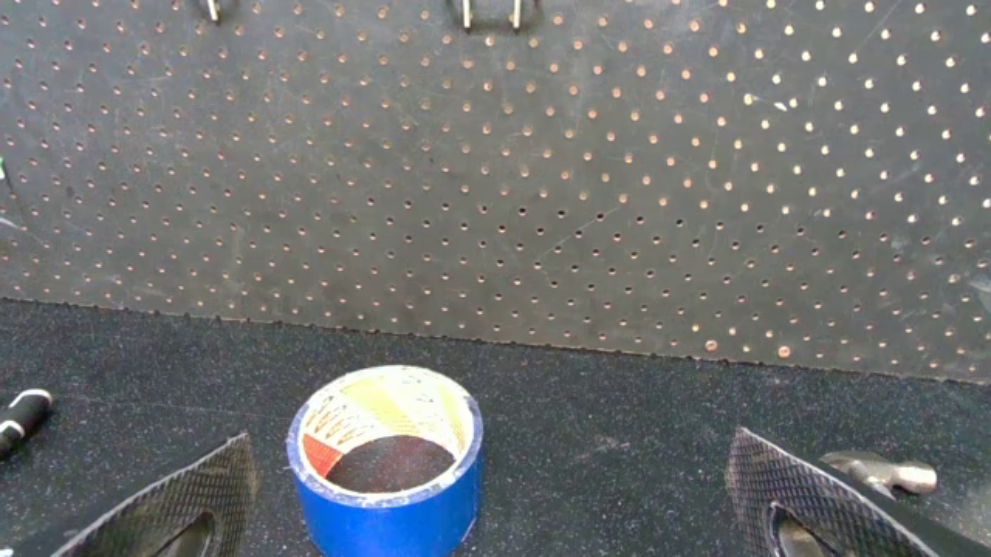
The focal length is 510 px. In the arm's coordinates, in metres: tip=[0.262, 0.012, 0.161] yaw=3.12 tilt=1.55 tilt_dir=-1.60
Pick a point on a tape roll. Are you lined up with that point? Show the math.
Tape roll: pixel (387, 403)
Where the gripper would land if lowered straight down: below the picture
Offset right in the picture: about -0.055 m
Offset up in the picture: about 0.136 m
Picture right, in the arm's axes = (cos(yaw), sin(yaw)) = (cos(3.12), sin(3.12)) = (-1.000, 0.022)
Picture up, in the arm's axes = (-sin(yaw), cos(yaw)) = (-0.022, -1.000)
Move = offset right * picture right + offset up * picture up = -0.055 * (-1.000, 0.022) + 0.136 * (-0.022, -1.000) = (0.052, -0.137) m
Goal = tip + move = (0.262, 0.012) + (0.052, -0.137) = (0.314, -0.125) m
Length of the move = sqrt(0.052^2 + (-0.137)^2) = 0.147 m
Lined up (within 0.02 m)? 0.147 >= 0.02, so no
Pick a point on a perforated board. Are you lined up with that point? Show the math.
Perforated board: pixel (666, 177)
Where the gripper would land if lowered straight down: below the picture
Offset right in the picture: about 0.104 m
Offset up in the picture: about 0.235 m
Picture right, in the arm's axes = (cos(yaw), sin(yaw)) = (cos(3.12), sin(3.12)) = (-1.000, 0.022)
Picture up, in the arm's axes = (-sin(yaw), cos(yaw)) = (-0.022, -1.000)
Move = offset right * picture right + offset up * picture up = 0.104 * (-1.000, 0.022) + 0.235 * (-0.022, -1.000) = (-0.109, -0.233) m
Goal = tip + move = (0.262, 0.012) + (-0.109, -0.233) = (0.153, -0.221) m
Length of the move = sqrt((-0.109)^2 + (-0.233)^2) = 0.257 m
Lined up (within 0.02 m)? 0.257 >= 0.02, so no
